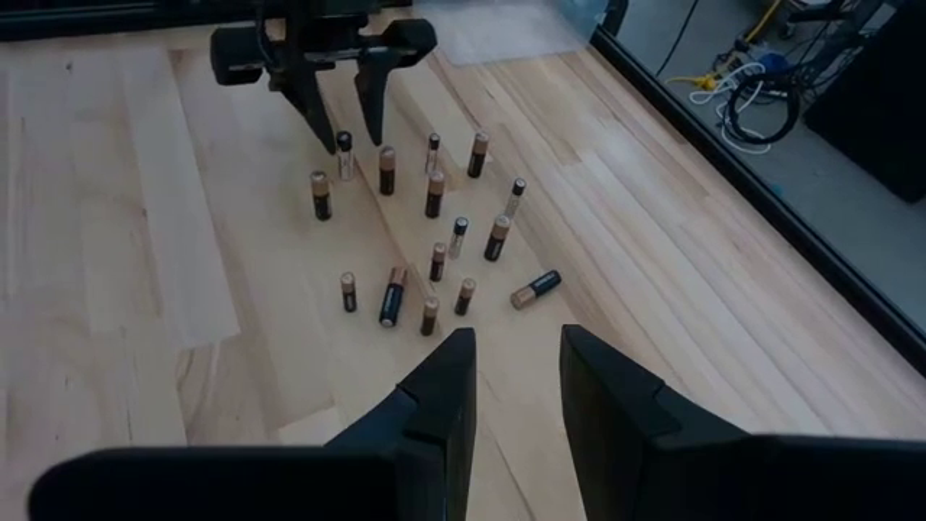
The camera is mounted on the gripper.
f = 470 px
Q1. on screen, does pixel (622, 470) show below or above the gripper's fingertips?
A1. below

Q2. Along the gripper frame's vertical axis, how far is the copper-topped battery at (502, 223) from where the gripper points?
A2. 0.048 meters down

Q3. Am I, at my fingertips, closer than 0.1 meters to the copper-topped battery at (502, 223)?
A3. no

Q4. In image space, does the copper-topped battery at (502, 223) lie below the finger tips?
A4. no

